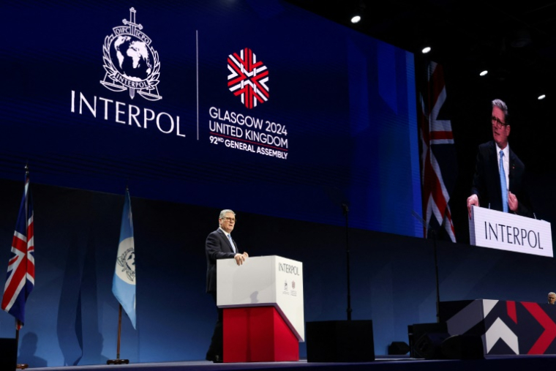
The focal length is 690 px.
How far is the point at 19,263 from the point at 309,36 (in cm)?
411

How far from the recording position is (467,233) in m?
9.02

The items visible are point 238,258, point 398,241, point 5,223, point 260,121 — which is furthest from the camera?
point 398,241

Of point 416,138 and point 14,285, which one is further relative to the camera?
point 416,138

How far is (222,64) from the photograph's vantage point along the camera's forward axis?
661cm

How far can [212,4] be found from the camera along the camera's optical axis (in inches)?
263

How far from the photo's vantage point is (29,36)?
534 centimetres

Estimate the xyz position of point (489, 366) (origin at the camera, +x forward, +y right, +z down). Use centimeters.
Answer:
(309, 94, 81)

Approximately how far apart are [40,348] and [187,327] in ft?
4.72

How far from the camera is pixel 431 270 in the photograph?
888cm

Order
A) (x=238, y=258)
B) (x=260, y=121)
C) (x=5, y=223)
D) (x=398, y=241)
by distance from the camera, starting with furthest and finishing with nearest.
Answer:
(x=398, y=241) > (x=260, y=121) > (x=5, y=223) > (x=238, y=258)

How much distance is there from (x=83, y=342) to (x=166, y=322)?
32.7 inches

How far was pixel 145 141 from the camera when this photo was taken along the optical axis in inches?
231

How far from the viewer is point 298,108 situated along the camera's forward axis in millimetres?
7246

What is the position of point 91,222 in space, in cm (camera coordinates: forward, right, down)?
(588, -159, 31)

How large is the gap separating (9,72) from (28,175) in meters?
0.82

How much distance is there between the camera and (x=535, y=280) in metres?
10.5

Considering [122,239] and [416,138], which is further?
[416,138]

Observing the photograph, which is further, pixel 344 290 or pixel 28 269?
pixel 344 290

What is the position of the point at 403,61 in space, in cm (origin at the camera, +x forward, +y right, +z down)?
(869, 157, -156)

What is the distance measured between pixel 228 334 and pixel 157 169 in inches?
74.9

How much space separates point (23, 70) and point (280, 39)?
286 cm

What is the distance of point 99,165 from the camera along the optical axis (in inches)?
219
